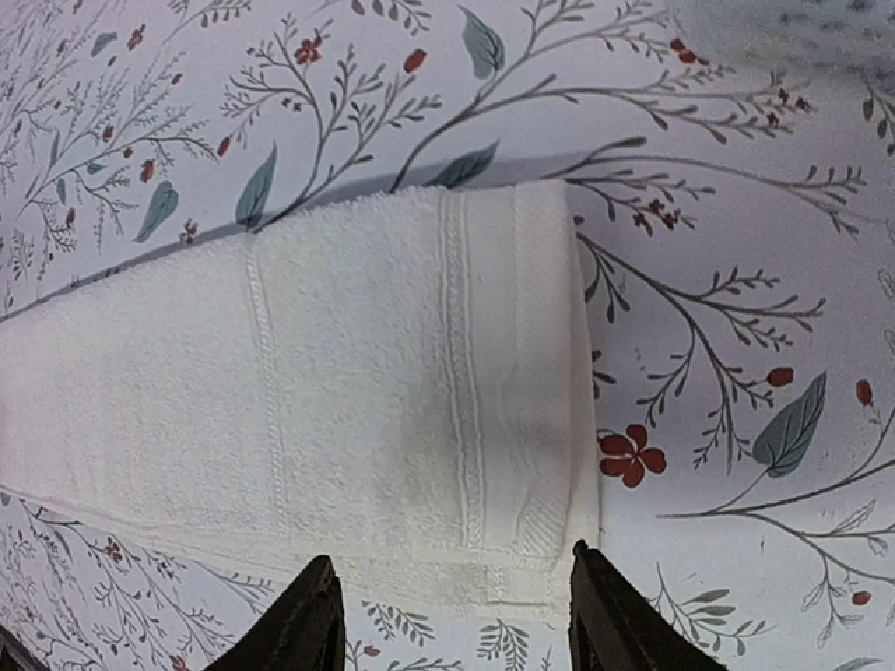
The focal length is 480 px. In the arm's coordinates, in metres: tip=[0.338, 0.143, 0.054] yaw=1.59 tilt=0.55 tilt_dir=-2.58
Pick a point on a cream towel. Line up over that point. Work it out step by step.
Cream towel: pixel (353, 383)
Where the gripper would land: (496, 516)
Error right in the image ≈ -0.041 m
Error up in the image ≈ 0.039 m
Image right, in the arm's axes = (cos(yaw), sin(yaw)) = (cos(1.59), sin(1.59)) = (-0.019, 1.000)
Image up, in the arm's axes = (-sin(yaw), cos(yaw)) = (-1.000, -0.019)
Move = error right × image right + error up × image up = -0.041 × (-0.019, 1.000) + 0.039 × (-1.000, -0.019) = (-0.038, -0.042) m
New position = tip + move = (0.338, 0.143) + (-0.038, -0.042) = (0.300, 0.101) m
Length of the move = √((-0.038)² + (-0.042)²) = 0.057 m
Already lined up (within 0.02 m)? 0.057 ≥ 0.02, so no
